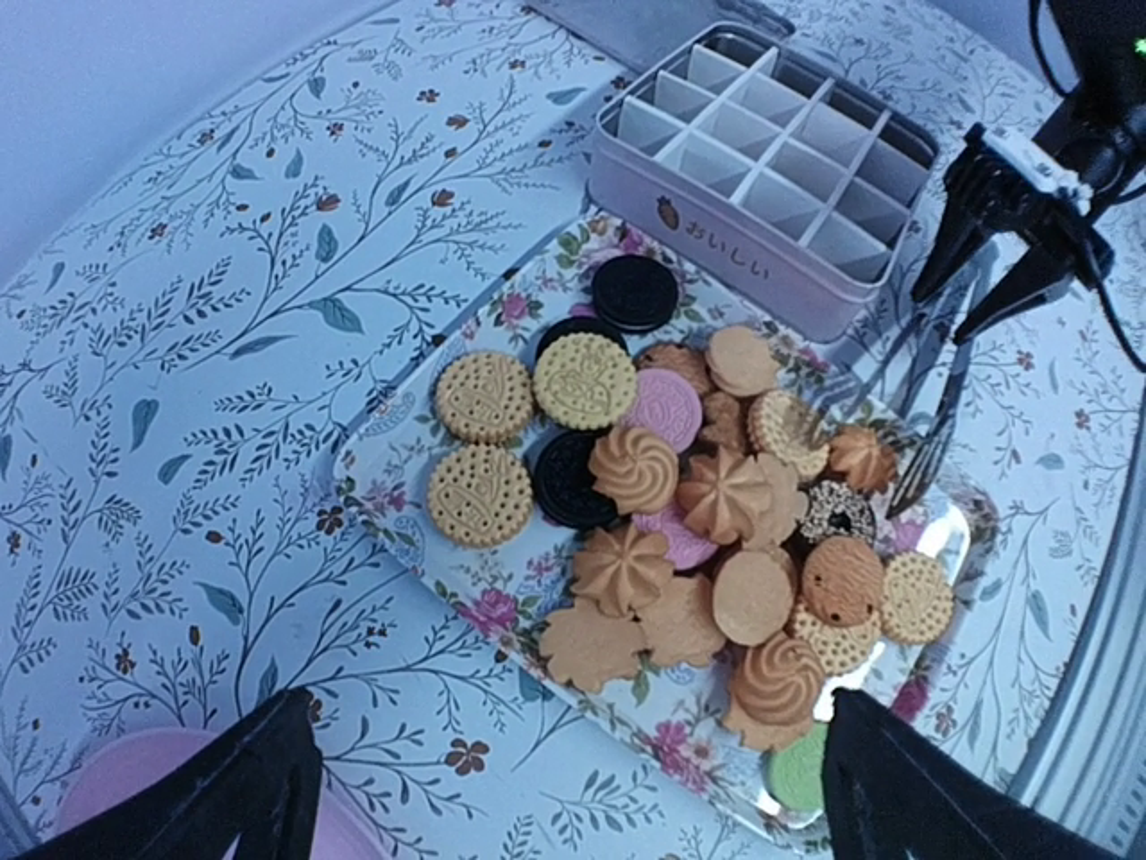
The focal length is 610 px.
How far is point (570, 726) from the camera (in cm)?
24.5
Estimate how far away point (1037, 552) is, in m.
0.28
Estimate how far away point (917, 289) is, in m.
0.30
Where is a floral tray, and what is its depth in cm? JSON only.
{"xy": [663, 712], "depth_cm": 24.6}
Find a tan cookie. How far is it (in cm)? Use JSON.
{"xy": [478, 497], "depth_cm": 26.6}
